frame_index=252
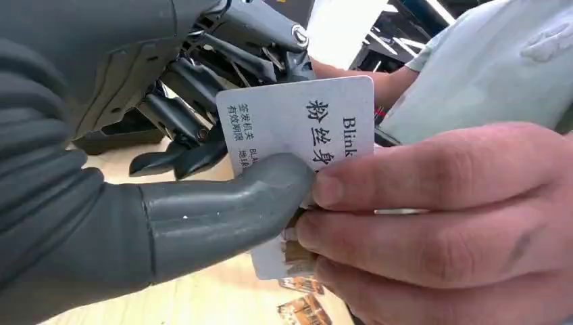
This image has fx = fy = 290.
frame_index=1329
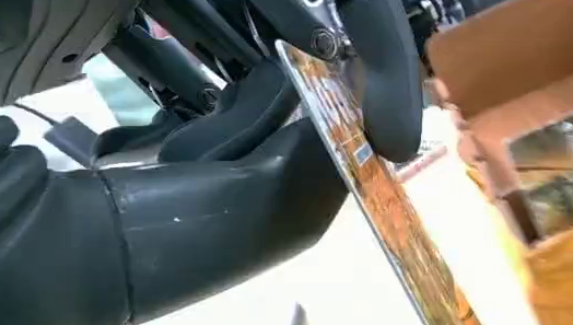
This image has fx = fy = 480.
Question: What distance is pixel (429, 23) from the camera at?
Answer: 217.3 centimeters

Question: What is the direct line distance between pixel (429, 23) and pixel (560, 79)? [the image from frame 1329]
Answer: 204.4 centimeters

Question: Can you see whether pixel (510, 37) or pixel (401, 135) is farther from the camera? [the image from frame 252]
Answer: pixel (401, 135)

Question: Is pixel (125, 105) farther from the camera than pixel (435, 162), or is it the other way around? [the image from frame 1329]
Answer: pixel (125, 105)

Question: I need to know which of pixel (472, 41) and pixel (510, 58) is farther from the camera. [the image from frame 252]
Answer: pixel (472, 41)

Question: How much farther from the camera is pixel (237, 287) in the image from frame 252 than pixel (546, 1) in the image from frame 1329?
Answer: 12.2 centimeters

